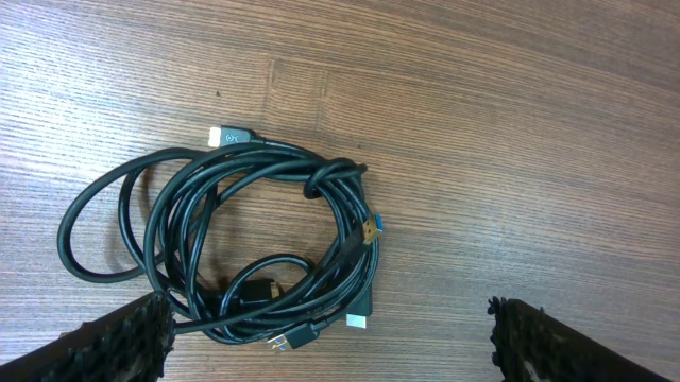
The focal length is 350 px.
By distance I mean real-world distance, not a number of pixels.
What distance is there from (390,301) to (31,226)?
231 mm

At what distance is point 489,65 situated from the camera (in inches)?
10.46

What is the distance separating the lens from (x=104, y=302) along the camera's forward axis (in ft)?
0.68

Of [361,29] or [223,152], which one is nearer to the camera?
[223,152]

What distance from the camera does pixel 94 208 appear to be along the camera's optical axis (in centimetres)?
20.7

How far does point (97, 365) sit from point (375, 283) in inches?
7.66

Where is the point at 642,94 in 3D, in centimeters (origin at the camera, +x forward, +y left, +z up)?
(29.8, -26.4, 8.5)

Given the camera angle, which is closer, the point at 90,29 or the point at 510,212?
the point at 90,29

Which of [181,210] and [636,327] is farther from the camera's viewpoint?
[636,327]

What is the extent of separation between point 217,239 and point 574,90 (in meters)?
0.30

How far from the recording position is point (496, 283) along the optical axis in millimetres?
266

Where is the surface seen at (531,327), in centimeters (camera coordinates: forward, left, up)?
(8.2, -4.6, -3.3)

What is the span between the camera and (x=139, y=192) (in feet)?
0.70

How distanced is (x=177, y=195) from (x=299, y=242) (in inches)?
3.21

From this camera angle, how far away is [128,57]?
0.21m

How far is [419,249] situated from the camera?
252 millimetres

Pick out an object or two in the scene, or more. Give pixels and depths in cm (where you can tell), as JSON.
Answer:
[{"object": "cables", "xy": [332, 174]}, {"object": "wooden table", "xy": [510, 126], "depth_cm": 26.9}, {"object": "metal-tipped plug", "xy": [219, 135], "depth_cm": 22.3}, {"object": "blue-tipped plug", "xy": [370, 225], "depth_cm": 20.8}]

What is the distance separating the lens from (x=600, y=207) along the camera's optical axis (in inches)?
11.33
